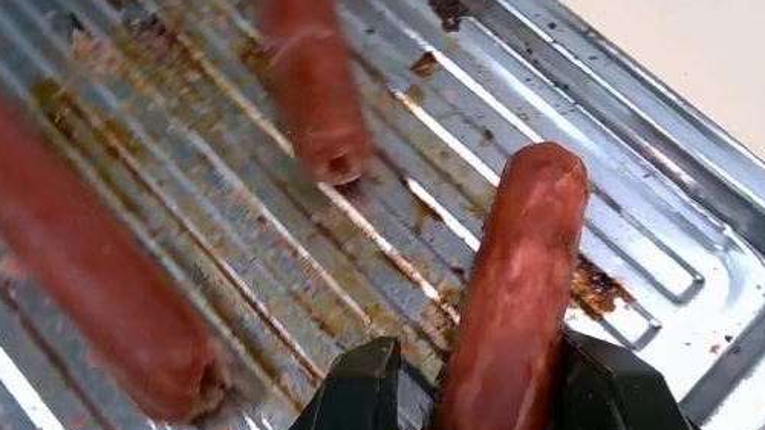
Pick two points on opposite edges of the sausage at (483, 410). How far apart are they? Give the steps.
Real size ≈ 1.6 cm
Edges: (438, 399), (545, 425)
Size in the image = sqrt((545 - 438)^2 + (425 - 399)^2) = 110 px
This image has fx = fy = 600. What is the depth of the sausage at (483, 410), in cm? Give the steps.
Distance = focal length * real size / size in the image = 600 * 1.6 / 110 = 8.7 cm
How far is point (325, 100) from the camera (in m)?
0.118
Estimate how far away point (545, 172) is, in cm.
10.2
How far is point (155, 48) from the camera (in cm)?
13.7
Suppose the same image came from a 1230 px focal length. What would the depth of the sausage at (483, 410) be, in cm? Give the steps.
Distance = focal length * real size / size in the image = 1230 * 1.6 / 110 = 17.9 cm
